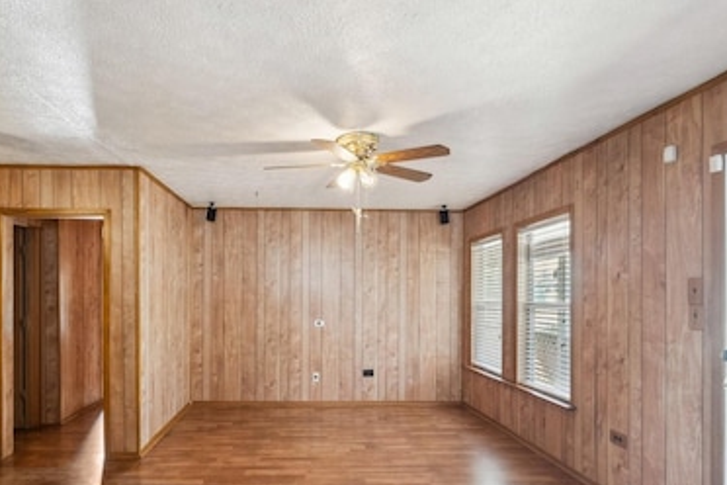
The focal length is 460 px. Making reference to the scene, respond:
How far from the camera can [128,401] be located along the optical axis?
142 inches

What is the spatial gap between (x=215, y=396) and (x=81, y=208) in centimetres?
288

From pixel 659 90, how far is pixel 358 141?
166cm

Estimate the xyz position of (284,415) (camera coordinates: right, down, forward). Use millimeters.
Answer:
(-951, 2038, 5073)

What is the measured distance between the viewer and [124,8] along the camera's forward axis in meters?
1.73

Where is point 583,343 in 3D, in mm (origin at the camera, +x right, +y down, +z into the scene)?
(1655, 802, 3679)

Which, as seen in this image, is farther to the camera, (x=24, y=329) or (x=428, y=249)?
(x=428, y=249)

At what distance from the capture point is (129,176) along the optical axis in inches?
151

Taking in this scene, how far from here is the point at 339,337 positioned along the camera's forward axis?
575 cm

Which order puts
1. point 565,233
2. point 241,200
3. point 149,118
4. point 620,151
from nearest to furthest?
point 149,118
point 620,151
point 565,233
point 241,200

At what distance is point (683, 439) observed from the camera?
2.67 m

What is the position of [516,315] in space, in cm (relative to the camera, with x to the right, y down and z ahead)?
(150, 77, 476)

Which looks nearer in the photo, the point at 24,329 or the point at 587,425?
the point at 587,425

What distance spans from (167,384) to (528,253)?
12.9ft

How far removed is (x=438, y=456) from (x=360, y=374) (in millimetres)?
1959

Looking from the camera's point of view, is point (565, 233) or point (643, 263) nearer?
point (643, 263)

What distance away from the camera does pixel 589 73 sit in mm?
2502

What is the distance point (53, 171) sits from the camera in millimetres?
3723

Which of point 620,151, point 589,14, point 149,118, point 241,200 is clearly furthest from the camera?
point 241,200

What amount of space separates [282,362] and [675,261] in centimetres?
419

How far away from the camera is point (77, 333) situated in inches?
200

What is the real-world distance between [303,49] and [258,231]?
12.6 ft

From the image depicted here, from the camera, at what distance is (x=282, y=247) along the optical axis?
575 cm
